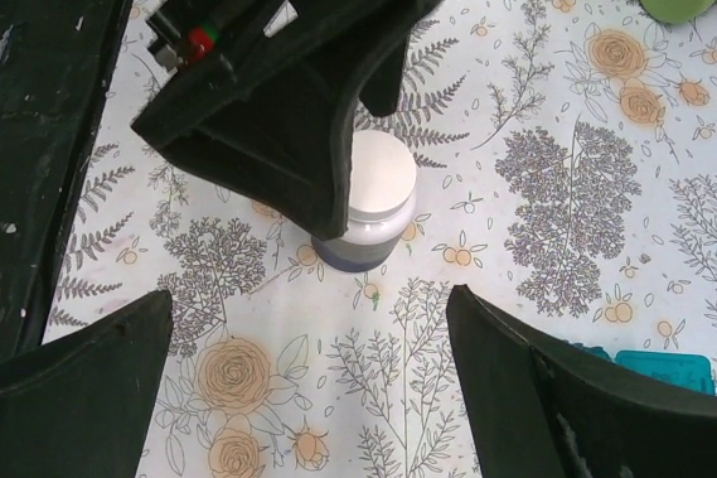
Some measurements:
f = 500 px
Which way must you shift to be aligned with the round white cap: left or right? right
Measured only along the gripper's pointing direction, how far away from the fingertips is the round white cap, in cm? 8 centimetres
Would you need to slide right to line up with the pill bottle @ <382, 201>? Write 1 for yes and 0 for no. 1
